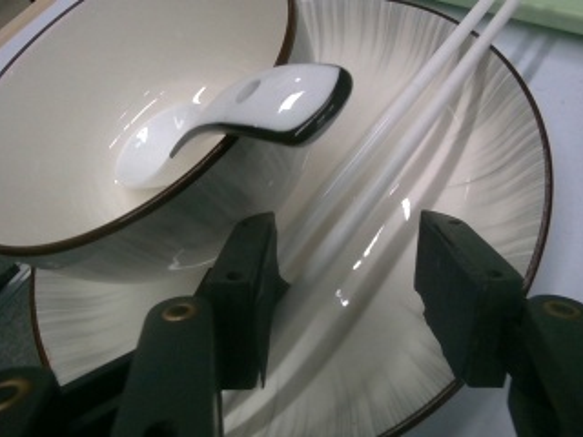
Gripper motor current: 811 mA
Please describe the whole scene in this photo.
A white bowl with a dark brown rim rests on a larger matching dish, with a spoon leaning inside the bowl. Two long white sticks that look like chopsticks lie across the larger dish. The black jaws of a gripper reach in from the bottom of the view.
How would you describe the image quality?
Somewhat soft and grainy, with bright glare spots
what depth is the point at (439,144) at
about 14 cm
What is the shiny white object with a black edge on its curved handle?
It is a spoon.
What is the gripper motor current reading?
811 mA
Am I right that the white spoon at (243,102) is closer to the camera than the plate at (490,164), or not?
yes
